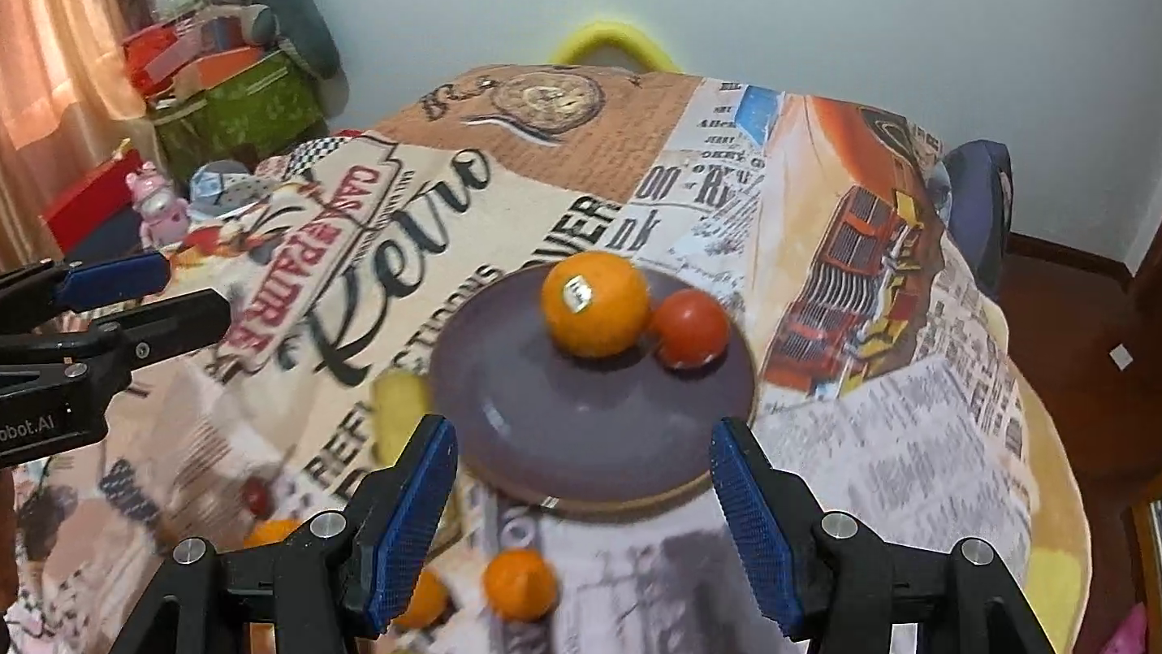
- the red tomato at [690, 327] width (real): 5 cm
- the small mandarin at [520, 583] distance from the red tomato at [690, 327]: 17 cm
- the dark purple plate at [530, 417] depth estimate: 28 cm
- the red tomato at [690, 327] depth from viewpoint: 29 cm
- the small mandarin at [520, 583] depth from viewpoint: 19 cm
